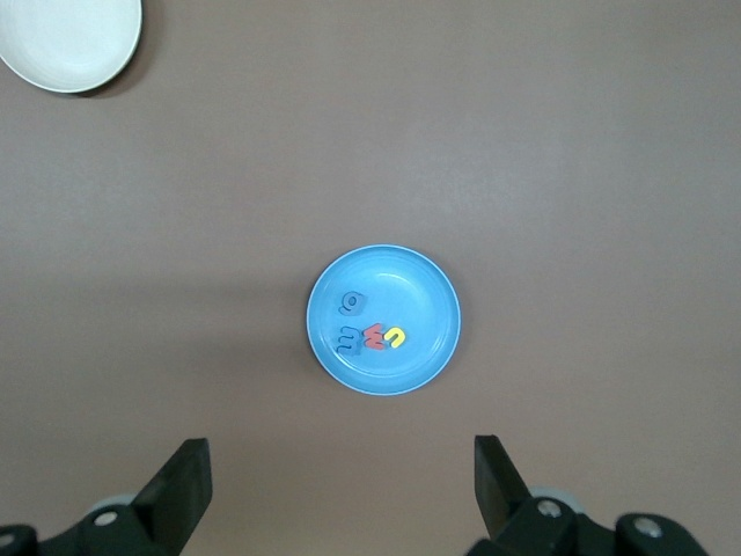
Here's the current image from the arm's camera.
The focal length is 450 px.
**Question:** Is the fingertip distance to the blue plate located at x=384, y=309 shorter than 30 cm? Answer yes or no.
**Answer:** no

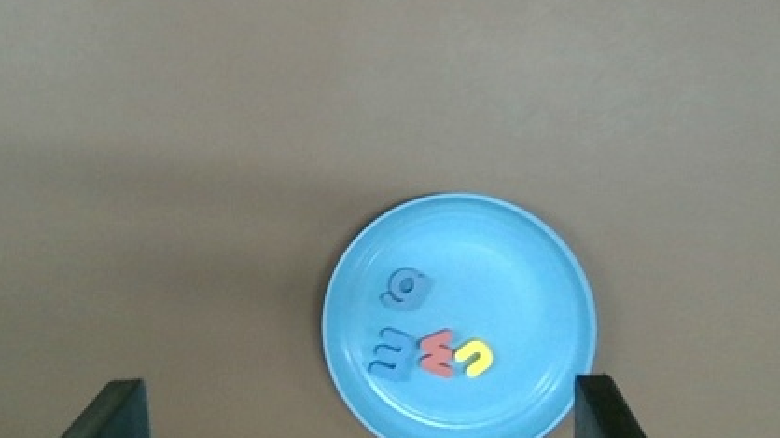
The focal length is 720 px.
**Question:** Is the fingertip distance to the blue plate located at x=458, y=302 shorter than 100 cm? Answer yes or no.
**Answer:** yes

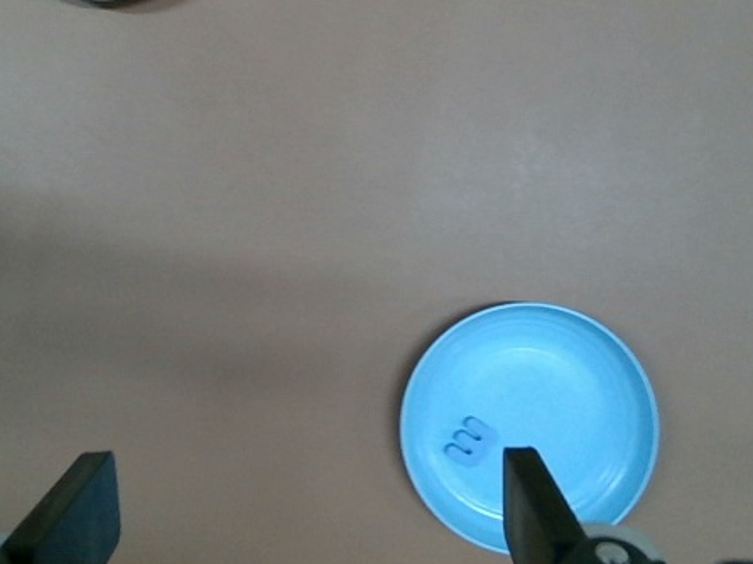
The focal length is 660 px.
**Question:** Is the fingertip distance to the blue plate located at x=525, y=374 shorter than 85 cm? Answer yes or no.
**Answer:** yes

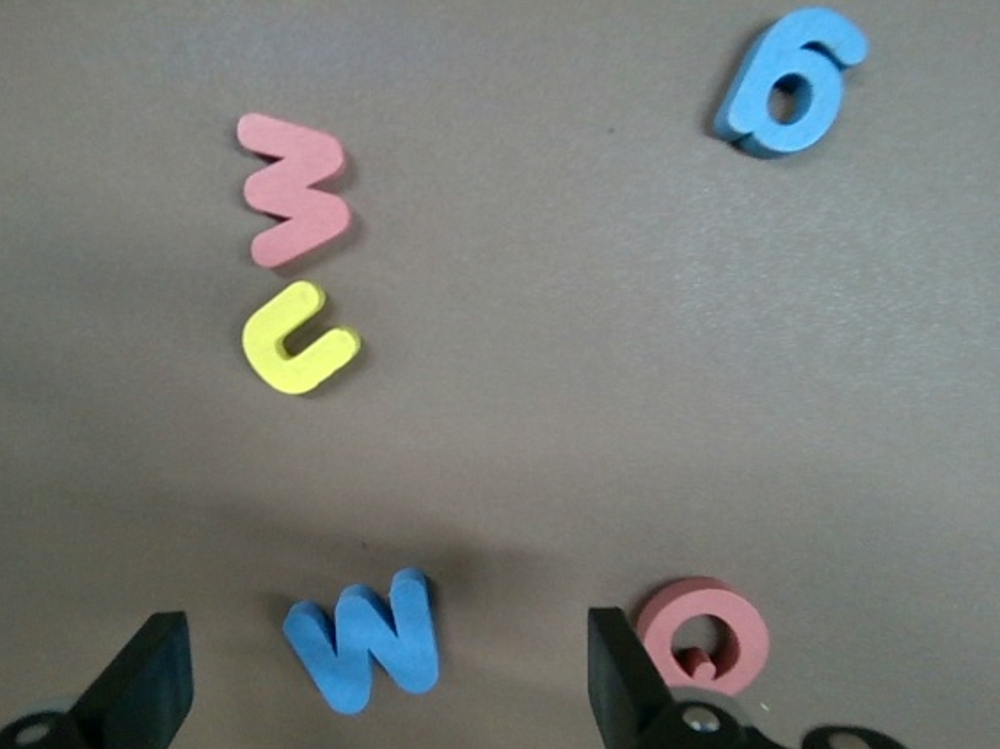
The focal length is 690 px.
**Question:** Is the fingertip distance to the pink zigzag letter located at x=311, y=155 shorter than 20 cm? Answer yes or no.
**Answer:** yes

